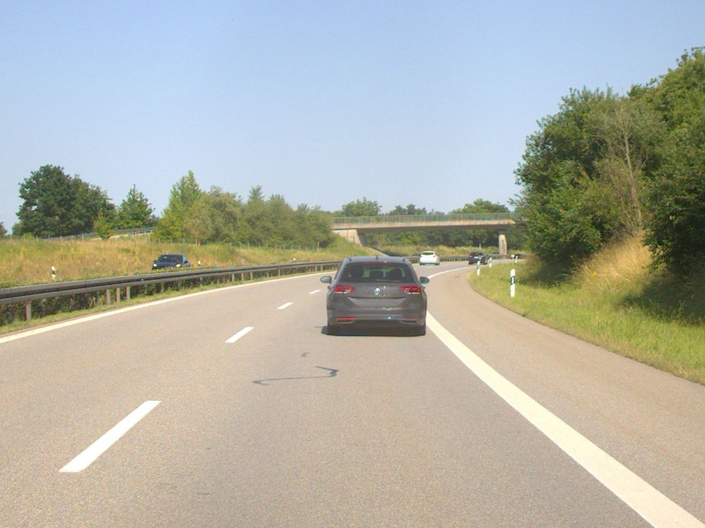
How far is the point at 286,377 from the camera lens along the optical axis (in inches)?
856

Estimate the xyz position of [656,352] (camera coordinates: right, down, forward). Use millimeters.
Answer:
(4357, 1254, 27084)

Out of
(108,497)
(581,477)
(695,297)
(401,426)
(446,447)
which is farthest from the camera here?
(695,297)

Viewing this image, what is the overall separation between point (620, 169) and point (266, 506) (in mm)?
57689

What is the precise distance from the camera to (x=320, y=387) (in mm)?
20574

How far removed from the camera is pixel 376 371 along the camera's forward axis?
23.2 m

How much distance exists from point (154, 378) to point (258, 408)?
3630 millimetres

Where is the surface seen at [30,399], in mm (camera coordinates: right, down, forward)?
(-3086, 1298, 18079)

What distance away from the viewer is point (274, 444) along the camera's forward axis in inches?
575

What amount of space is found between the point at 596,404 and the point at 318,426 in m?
3.80

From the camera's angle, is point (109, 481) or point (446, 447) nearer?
point (109, 481)

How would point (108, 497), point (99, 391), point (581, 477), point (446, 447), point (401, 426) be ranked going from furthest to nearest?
point (99, 391), point (401, 426), point (446, 447), point (581, 477), point (108, 497)

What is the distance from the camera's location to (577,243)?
250 feet

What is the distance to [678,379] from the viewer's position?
73.9 ft

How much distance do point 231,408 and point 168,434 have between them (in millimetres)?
2791

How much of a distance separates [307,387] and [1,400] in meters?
3.72

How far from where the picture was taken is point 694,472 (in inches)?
514

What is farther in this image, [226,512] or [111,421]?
[111,421]

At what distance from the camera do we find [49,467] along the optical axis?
12.9 meters

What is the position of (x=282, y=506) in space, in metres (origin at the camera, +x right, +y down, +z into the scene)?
(-0.41, 1.43, 11.18)

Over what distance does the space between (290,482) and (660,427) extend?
16.6 feet

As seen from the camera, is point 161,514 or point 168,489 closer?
point 161,514

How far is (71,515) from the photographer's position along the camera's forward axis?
10.5 metres
